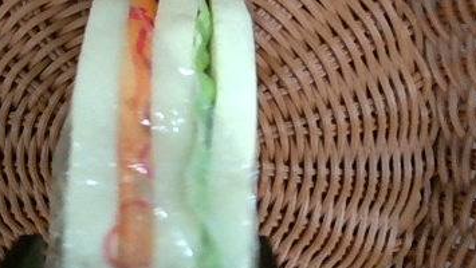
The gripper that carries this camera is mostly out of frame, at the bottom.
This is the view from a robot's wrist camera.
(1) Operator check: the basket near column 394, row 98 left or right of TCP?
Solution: right
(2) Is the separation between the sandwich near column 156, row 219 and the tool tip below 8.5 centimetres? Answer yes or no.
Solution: yes
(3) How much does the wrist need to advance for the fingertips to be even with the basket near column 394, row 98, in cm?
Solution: 2.8 centimetres
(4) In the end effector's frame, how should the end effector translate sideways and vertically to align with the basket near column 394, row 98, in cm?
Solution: 8.7 centimetres right, 4.6 centimetres up
